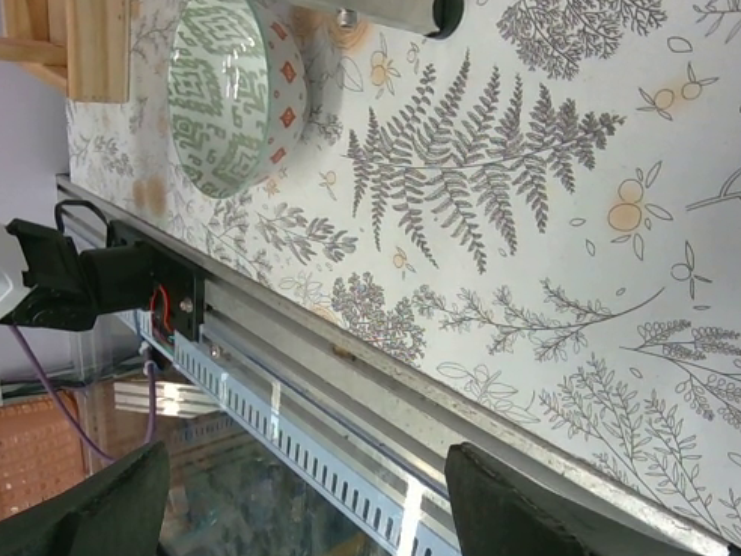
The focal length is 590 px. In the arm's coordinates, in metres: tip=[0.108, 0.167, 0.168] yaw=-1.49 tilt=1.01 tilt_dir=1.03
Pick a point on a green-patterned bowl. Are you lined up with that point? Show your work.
Green-patterned bowl: at (237, 74)
Going straight down, the gripper lands at: (622, 315)
Offset right in the picture ≈ -0.264 m
Offset up in the picture ≈ 0.109 m
Picture right, in the arm's axes = (cos(yaw), sin(yaw)) = (cos(-1.49), sin(-1.49)) = (0.081, -0.997)
Picture up, in the arm's axes = (-sin(yaw), cos(yaw)) = (0.997, 0.081)
Move = offset right · picture right + offset up · picture up = -0.264 · (0.081, -0.997) + 0.109 · (0.997, 0.081) = (0.087, 0.272) m
New position = tip + move = (0.108, 0.167) + (0.087, 0.272) = (0.195, 0.439) m
Length of the move = √(0.087² + 0.272²) = 0.286 m
Lined up (within 0.02 m)? 0.286 ≥ 0.02, so no
